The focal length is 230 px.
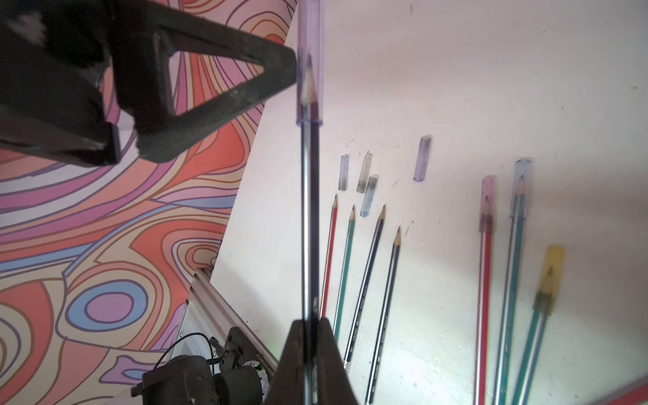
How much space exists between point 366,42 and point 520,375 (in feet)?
1.349

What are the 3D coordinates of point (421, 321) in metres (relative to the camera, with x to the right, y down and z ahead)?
(0.104, 0.107, 0.218)

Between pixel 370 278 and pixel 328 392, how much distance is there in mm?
215

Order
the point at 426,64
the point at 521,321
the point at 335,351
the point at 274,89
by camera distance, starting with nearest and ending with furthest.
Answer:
the point at 335,351 → the point at 274,89 → the point at 521,321 → the point at 426,64

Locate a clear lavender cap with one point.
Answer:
(309, 69)

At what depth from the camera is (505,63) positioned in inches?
8.84

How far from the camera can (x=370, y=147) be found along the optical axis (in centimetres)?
30.5

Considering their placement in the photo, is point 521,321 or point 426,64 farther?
point 426,64

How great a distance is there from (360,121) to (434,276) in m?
0.212

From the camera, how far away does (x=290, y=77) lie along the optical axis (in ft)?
0.357

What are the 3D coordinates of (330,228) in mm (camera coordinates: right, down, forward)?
(24, 34, 313)

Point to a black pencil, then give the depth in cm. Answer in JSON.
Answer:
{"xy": [311, 217], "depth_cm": 9.0}

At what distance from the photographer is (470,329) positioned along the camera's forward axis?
19.3cm

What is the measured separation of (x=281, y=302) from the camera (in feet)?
1.124

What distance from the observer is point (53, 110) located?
6.0 centimetres

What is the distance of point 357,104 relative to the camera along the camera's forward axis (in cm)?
33.9

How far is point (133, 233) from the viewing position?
0.456m

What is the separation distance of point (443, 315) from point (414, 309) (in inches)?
1.01

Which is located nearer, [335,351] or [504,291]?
[335,351]
